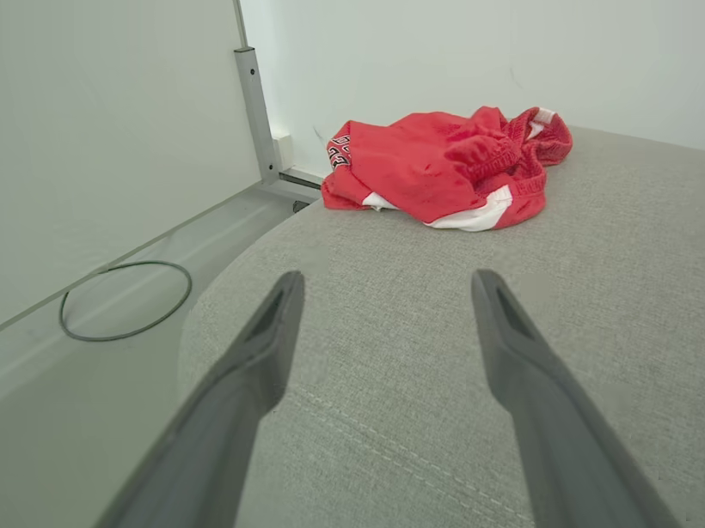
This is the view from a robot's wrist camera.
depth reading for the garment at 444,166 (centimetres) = 30.4
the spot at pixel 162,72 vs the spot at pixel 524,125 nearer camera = spot at pixel 524,125
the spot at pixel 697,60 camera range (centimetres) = 52.4
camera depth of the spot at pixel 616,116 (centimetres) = 61.4
